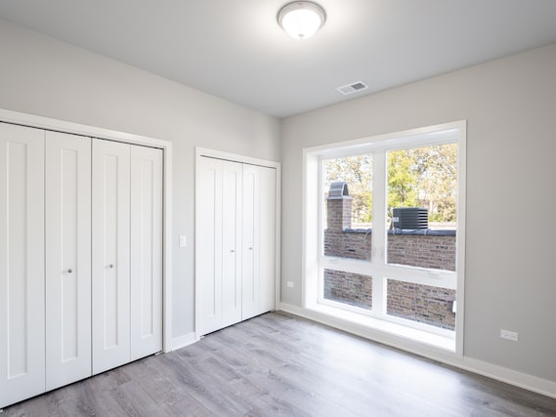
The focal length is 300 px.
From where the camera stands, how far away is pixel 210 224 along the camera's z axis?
3546 millimetres

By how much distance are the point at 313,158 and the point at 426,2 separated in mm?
2390

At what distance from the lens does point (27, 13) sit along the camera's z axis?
215 cm

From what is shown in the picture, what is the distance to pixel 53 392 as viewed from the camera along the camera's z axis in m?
2.44

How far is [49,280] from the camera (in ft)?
7.99

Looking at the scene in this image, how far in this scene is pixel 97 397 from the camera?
2.36 metres

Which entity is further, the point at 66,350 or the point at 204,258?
the point at 204,258

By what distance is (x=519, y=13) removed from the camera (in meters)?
1.94

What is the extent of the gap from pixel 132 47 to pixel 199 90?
36.2 inches

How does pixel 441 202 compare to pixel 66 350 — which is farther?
pixel 441 202

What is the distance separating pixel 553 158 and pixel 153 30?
3.27 m

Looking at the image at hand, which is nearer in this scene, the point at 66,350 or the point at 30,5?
the point at 30,5

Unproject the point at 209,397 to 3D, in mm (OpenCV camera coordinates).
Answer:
(-528, 1475, 2351)

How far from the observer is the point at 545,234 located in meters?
2.32

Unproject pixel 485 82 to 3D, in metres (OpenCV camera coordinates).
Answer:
(1.86, -1.13, 2.60)

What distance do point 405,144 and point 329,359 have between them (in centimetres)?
243

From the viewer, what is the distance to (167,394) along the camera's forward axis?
7.88 feet

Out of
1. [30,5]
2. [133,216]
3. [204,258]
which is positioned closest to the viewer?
[30,5]

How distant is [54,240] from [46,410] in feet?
4.02

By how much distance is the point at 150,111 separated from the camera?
302cm

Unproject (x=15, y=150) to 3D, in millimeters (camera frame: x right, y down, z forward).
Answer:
(-1925, -424, 2279)

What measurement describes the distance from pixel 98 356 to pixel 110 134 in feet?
6.41

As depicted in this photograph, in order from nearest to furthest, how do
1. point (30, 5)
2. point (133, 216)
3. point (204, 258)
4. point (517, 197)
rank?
point (30, 5)
point (517, 197)
point (133, 216)
point (204, 258)
